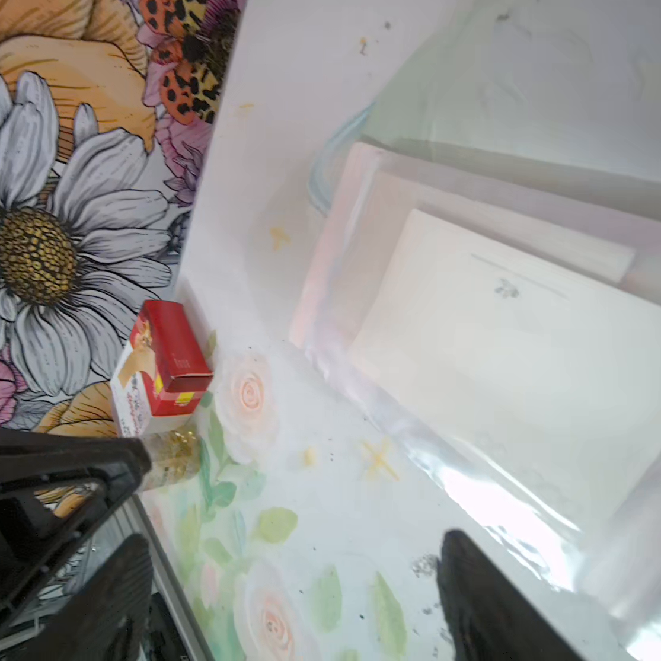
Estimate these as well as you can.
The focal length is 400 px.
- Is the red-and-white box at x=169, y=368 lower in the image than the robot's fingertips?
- No.
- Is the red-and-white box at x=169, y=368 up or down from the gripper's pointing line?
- Move the gripper down.
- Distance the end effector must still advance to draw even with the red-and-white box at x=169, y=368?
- About 0.257 m along the axis.
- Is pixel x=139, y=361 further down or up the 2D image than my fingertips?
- In the 2D image, pixel x=139, y=361 appears further up.
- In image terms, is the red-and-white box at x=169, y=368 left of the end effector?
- Yes.
